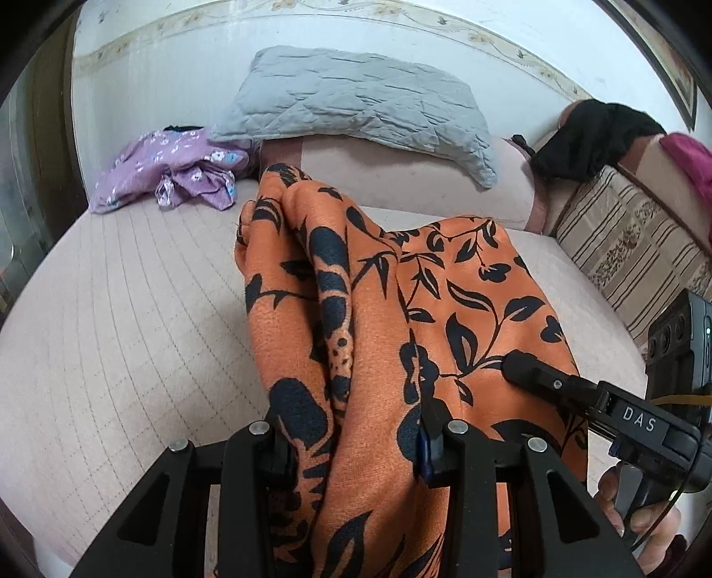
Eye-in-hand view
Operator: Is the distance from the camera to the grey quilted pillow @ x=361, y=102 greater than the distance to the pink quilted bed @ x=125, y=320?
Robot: Yep
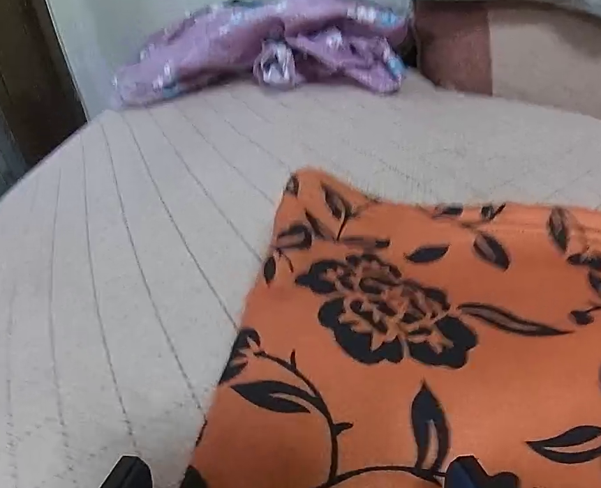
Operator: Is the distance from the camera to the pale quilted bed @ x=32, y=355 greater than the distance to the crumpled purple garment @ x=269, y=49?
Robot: Nope
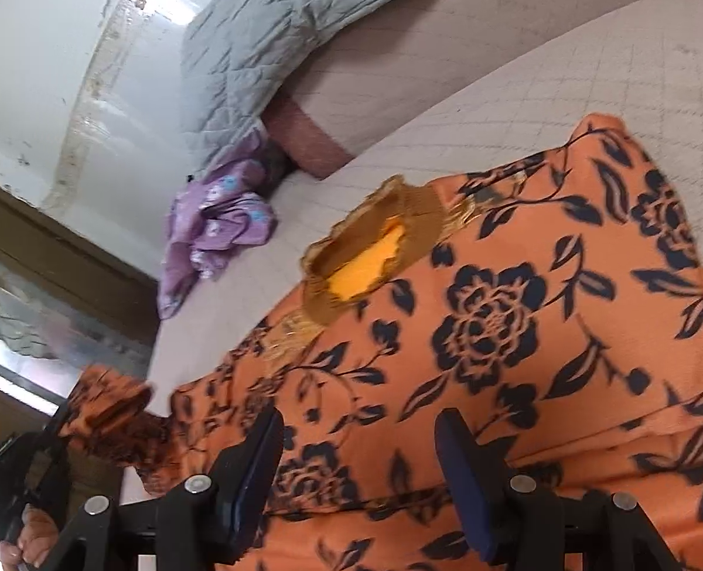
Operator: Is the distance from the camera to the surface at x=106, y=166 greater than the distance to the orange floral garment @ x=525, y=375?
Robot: Yep
